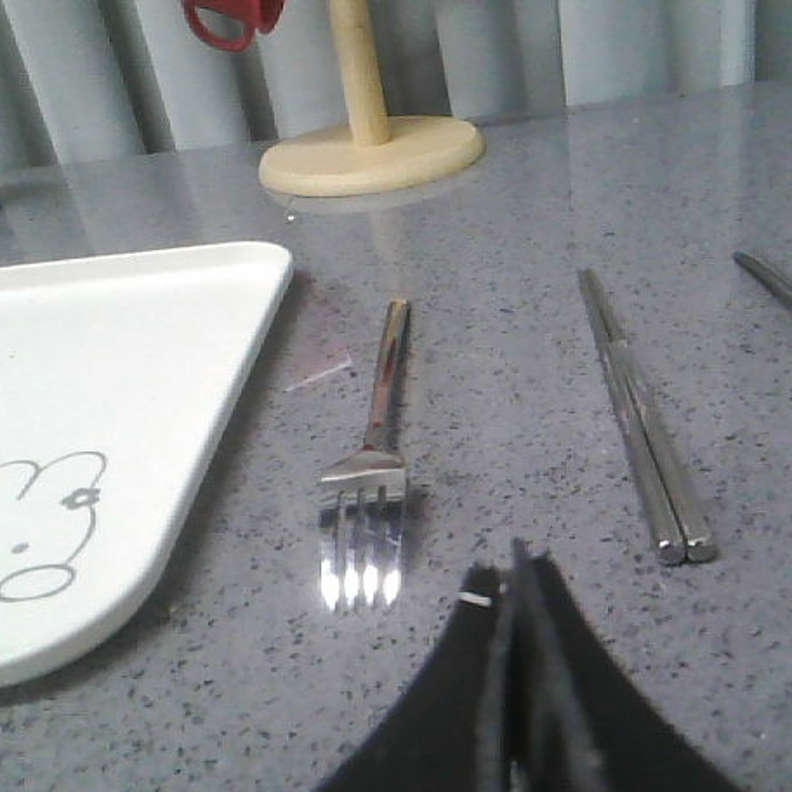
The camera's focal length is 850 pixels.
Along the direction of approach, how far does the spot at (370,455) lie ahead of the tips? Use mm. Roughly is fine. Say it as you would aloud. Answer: one hundred forty-three millimetres
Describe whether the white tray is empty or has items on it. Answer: The visible part of the white tray is empty.
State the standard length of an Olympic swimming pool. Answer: 50 metres
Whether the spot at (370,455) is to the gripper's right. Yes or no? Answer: no
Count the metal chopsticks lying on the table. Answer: There are two metal chopsticks.
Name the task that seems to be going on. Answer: Arranging or picking up tableware
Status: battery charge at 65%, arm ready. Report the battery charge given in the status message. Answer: 65%
